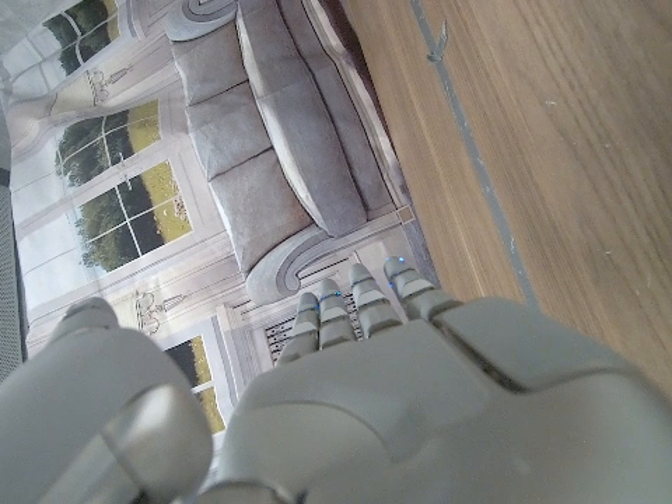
[request] Is the gap between the camera and the spot at pixel (338, 150) smaller than 1000mm? Yes or no?
[reply] Yes.
[request] Does the spot at pixel (25, 55) appear deeper in the image than the spot at pixel (191, 371)? Yes or no?
[reply] Yes.
[request] From the camera, how far is the spot at pixel (259, 115)? In mm, please. No need to be exact. Answer in a sentence.
[reply] The estimated depth of the spot at pixel (259, 115) from the camera is 619mm.
[request] Does the spot at pixel (182, 293) sit beyond the 1200mm mark from the camera? Yes or no?
[reply] No.
[request] I'm wondering how far the spot at pixel (338, 150) is from the spot at pixel (191, 371). In mm, please. No need to be exact. Answer in a sentence.
[reply] Measured point to point, the spot at pixel (191, 371) and the spot at pixel (338, 150) are 478mm apart.
[request] checking depth order, the spot at pixel (466, 256) or the spot at pixel (625, 269) nearer the camera? Answer in a sentence.
[reply] Between the spot at pixel (625, 269) and the spot at pixel (466, 256), the nearer to the camera turns out to be the spot at pixel (625, 269).
